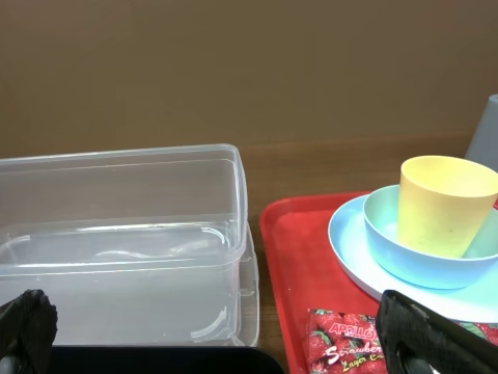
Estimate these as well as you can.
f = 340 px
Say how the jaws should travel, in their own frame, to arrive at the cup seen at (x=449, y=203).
right: 18.9 cm, then down: 5.8 cm, then forward: 16.8 cm
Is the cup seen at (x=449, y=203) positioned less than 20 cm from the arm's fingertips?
no
